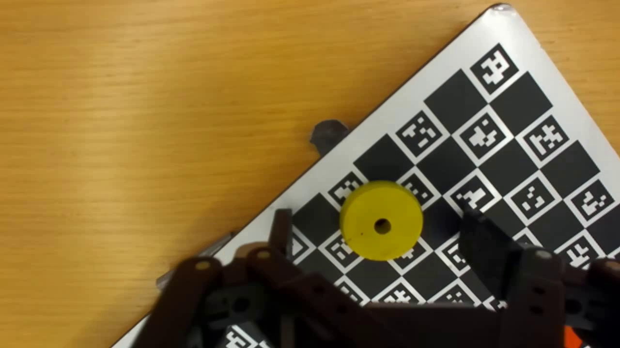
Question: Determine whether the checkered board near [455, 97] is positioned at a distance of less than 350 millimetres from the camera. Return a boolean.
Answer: True

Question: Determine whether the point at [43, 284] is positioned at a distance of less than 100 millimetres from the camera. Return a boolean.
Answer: False

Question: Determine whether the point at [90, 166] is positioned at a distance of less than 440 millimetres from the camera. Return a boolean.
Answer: True

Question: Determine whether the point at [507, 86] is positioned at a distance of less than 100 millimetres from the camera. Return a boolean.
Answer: False

